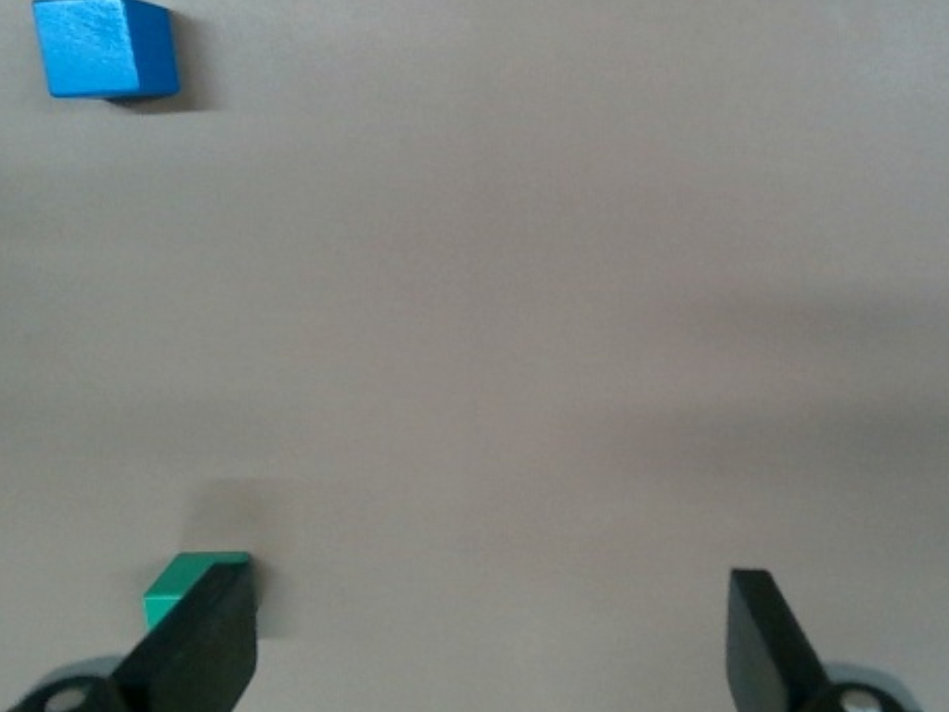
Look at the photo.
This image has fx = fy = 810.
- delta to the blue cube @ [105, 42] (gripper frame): Left by 22.0 cm, up by 16.1 cm, forward by 27.5 cm.
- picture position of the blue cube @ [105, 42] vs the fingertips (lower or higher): Higher.
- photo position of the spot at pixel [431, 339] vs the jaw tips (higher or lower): Higher.
